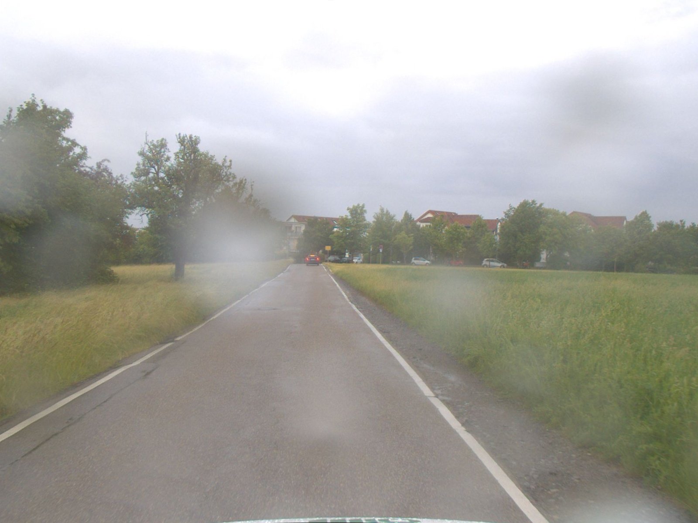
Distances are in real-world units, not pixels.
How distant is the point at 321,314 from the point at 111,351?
8167 mm

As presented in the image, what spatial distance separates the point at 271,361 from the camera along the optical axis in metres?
10.9

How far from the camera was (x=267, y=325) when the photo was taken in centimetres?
1717

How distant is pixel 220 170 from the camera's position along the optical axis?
38.1 metres

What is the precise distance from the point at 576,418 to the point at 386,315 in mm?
13315

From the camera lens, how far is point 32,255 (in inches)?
1250

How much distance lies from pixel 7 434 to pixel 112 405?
3.56 ft

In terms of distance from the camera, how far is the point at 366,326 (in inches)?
655

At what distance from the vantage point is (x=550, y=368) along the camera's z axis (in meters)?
8.26

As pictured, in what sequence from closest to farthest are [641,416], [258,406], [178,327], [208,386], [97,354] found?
[641,416] → [258,406] → [208,386] → [97,354] → [178,327]

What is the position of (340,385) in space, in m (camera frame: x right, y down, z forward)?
(-0.11, 1.49, 8.93)

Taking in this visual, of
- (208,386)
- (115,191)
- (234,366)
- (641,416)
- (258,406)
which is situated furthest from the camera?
(115,191)

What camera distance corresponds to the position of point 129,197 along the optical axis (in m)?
39.3

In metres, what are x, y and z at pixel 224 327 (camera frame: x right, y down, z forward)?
(-2.90, 1.47, 16.28)

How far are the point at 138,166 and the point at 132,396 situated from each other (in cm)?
3566

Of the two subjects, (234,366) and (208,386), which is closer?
(208,386)

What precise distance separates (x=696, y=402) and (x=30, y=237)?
27.7 metres

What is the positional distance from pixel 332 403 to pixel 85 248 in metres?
29.5

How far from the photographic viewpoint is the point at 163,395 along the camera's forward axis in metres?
8.15

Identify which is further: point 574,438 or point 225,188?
point 225,188

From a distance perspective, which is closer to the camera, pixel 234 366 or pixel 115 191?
pixel 234 366

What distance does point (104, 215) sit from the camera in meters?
35.1

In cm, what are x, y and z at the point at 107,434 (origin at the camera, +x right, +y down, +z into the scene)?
(-216, 147, 624)
